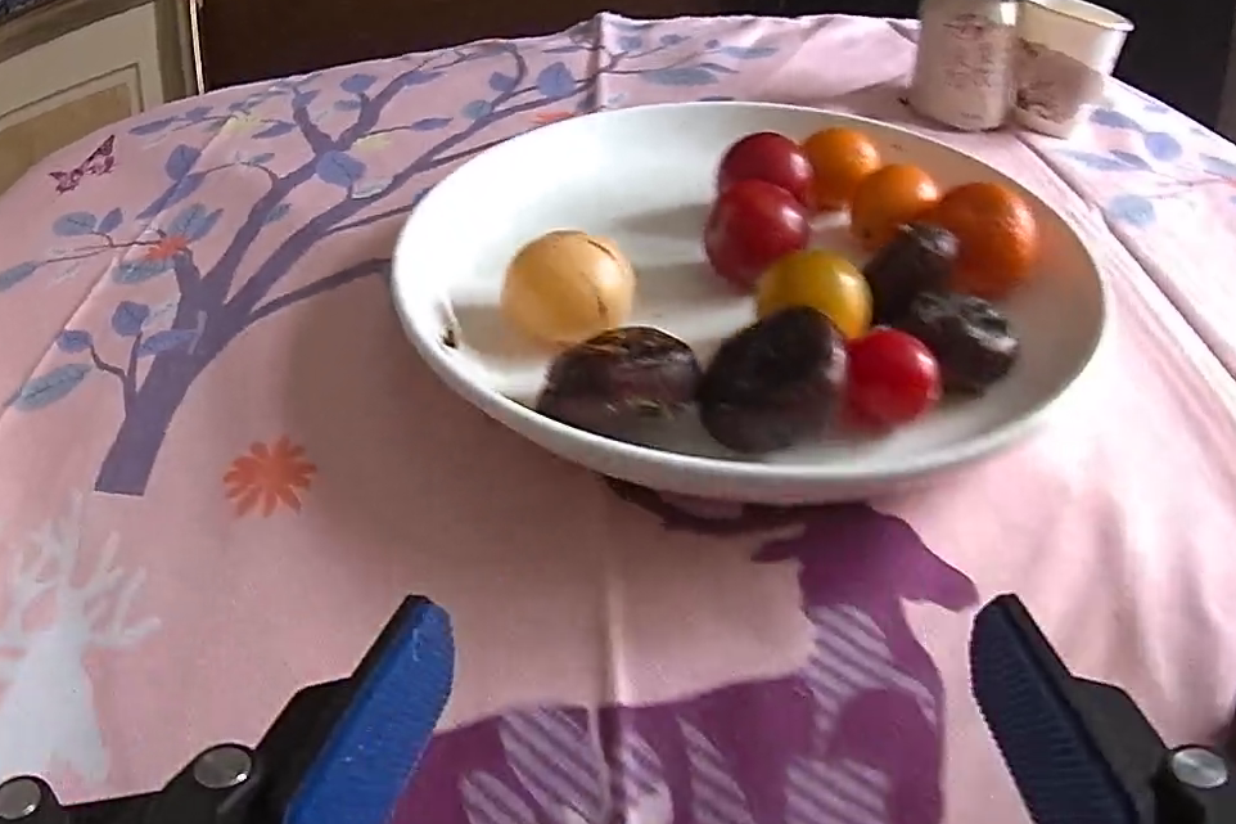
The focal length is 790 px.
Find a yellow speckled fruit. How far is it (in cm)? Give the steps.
Location: (567, 291)
Endpoints: (507, 272), (633, 304)
Size in pixels = √((633 − 507)² + (304 − 272)²) = 130 px
Physical size ≈ 4.2 cm
Distance = focal length × physical size ÷ size in pixels = 790 × 4.2 ÷ 130 = 25.5 cm
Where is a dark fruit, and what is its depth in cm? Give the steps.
Location: (774, 383)
Endpoints: (699, 406), (845, 358)
Size in pixels = √((845 − 699)² + (406 − 358)²) = 154 px
Physical size ≈ 4.2 cm
Distance = focal length × physical size ÷ size in pixels = 790 × 4.2 ÷ 154 = 21.5 cm
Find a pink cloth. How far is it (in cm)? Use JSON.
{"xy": [153, 464], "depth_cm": 22.0}
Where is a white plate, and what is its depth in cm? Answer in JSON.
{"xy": [631, 174], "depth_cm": 35.0}
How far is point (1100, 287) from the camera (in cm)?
25.5
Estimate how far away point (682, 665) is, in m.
0.18
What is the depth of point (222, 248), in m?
0.33
